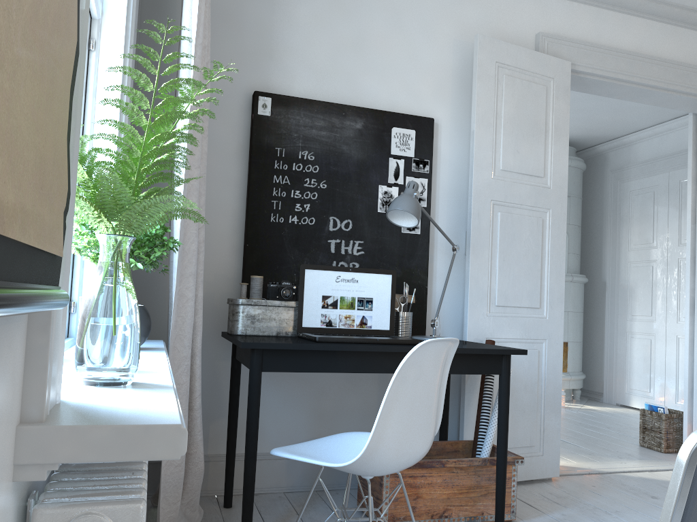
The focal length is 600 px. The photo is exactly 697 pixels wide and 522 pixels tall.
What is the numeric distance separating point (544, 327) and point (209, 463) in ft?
6.16

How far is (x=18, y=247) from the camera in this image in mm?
462

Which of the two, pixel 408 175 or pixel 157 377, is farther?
pixel 408 175

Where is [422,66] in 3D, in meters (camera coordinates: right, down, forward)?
(0.39, -1.10, 3.22)

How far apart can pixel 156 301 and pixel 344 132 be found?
1226 mm

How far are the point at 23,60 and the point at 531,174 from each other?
310 cm

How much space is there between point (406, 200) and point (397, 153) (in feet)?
1.95

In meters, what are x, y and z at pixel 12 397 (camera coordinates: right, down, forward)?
(-0.36, 0.14, 0.65)

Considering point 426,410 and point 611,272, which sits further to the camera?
point 611,272

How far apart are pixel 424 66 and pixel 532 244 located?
112 cm

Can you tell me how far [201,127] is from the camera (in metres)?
1.11

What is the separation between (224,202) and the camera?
2.87 meters

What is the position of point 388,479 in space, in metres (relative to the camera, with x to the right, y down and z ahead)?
(0.16, 0.84, 2.44)

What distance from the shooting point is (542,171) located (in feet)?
10.9

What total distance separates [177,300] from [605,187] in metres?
5.89

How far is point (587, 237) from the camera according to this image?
22.7 ft

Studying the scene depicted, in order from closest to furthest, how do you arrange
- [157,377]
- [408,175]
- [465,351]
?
1. [157,377]
2. [465,351]
3. [408,175]

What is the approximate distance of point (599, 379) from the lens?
6.58 metres

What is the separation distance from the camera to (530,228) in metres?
3.26

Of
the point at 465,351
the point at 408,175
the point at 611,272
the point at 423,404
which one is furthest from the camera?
the point at 611,272

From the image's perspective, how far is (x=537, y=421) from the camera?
3255 mm

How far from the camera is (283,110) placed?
2923 mm

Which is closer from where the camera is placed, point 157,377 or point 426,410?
point 157,377
